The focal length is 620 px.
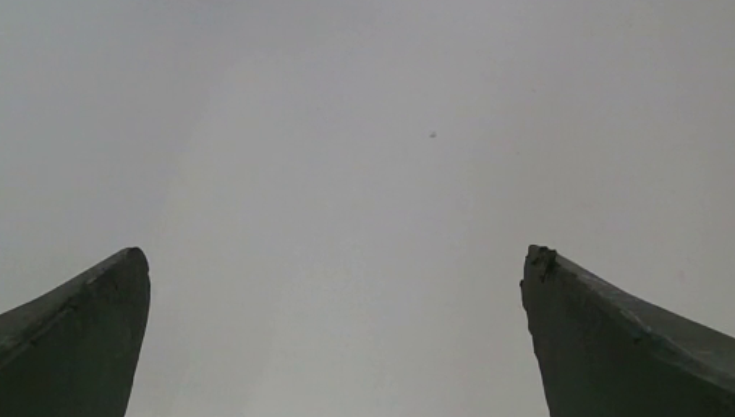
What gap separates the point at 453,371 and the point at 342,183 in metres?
0.133

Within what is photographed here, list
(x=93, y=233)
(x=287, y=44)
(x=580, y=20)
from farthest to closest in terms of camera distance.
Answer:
(x=580, y=20) > (x=287, y=44) > (x=93, y=233)

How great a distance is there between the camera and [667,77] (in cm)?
42.9

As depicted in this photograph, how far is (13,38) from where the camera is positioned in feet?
1.104

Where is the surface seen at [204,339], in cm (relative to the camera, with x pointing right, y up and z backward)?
(-9.3, -7.4, -35.2)

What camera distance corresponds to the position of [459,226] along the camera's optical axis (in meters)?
0.389

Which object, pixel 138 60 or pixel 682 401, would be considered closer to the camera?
pixel 682 401

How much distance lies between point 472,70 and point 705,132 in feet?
0.567

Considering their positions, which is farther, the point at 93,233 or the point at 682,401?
the point at 93,233

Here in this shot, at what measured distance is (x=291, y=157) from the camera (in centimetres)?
36.8

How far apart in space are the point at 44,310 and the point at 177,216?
10.08 inches

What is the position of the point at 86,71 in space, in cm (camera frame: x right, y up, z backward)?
(-16.1, 7.8, -34.4)

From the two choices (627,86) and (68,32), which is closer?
(68,32)

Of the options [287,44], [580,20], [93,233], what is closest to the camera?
[93,233]

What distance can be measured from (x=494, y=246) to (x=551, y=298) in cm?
26.6

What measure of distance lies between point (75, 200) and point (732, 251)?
42.3 cm

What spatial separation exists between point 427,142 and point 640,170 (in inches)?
5.86

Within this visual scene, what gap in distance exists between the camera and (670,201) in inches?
16.68

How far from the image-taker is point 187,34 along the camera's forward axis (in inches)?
14.11

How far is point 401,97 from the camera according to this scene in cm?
38.6

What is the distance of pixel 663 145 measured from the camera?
42.5 cm

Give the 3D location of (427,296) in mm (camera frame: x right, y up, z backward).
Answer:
(36, -53, -382)

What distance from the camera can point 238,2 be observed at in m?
0.366
